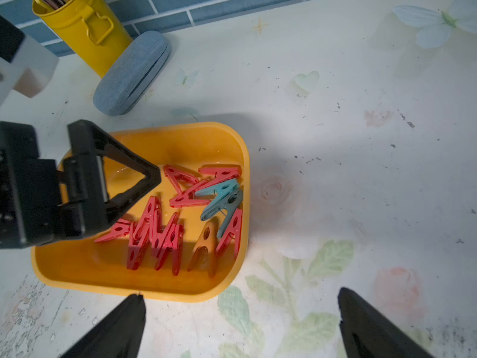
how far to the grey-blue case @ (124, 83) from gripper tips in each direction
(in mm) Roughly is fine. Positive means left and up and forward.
(183, 79, 297)
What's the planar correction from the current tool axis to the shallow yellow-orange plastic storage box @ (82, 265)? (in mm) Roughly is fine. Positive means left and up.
(192, -108)
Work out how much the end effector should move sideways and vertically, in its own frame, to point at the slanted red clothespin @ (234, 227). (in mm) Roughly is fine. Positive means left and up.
(3, -58)
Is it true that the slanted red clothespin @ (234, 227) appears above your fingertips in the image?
yes
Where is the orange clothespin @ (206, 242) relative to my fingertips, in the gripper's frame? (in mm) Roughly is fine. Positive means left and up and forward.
(35, -74, 120)
